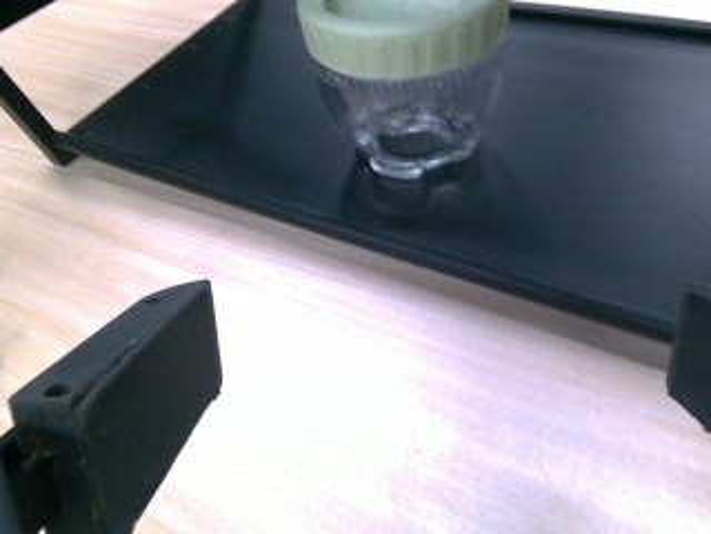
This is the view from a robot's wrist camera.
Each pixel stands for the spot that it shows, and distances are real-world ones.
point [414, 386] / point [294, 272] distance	7.3 cm.
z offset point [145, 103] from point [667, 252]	12.3 cm.
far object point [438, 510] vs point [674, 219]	Point [674, 219].
